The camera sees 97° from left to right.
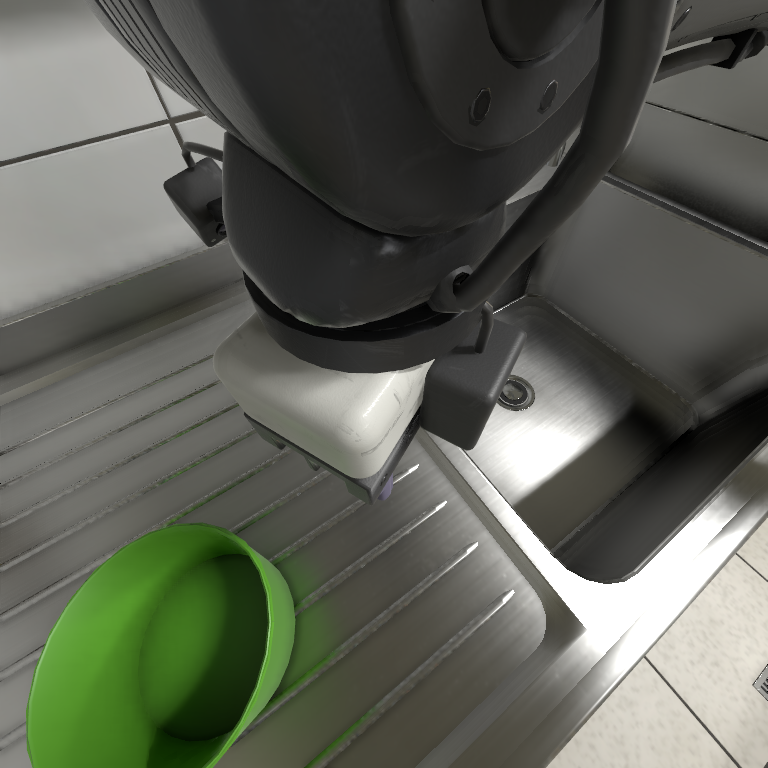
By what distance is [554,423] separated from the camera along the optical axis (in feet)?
2.216

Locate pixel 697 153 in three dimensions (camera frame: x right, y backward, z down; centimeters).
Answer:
(56.0, -60.7, -41.2)

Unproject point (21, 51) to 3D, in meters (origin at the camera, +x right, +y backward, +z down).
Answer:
(-0.303, -0.284, -0.278)

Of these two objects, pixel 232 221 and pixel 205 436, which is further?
pixel 205 436

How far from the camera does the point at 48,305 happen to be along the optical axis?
41.0cm

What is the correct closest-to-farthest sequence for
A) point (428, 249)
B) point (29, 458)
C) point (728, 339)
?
1. point (428, 249)
2. point (29, 458)
3. point (728, 339)

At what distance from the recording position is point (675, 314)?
0.637 meters

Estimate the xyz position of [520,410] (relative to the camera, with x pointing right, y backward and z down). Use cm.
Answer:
(27.9, -69.3, 5.4)

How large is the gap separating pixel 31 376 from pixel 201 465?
0.276m

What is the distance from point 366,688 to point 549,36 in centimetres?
35.0

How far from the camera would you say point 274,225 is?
0.223 ft

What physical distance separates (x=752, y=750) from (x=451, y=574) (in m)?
1.255

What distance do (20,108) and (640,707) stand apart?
1594 mm

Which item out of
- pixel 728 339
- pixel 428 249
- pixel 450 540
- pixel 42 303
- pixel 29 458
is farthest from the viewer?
pixel 728 339

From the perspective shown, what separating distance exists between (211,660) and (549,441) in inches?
23.91

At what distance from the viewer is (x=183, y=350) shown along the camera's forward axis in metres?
0.451

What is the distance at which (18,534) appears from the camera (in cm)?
32.9

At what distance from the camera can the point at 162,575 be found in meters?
0.280

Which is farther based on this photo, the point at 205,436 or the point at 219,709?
the point at 205,436

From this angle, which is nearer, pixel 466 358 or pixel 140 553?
pixel 466 358

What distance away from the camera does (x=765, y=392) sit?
1.726 ft

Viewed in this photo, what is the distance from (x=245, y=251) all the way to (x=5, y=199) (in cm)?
45.7

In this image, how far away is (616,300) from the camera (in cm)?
71.8
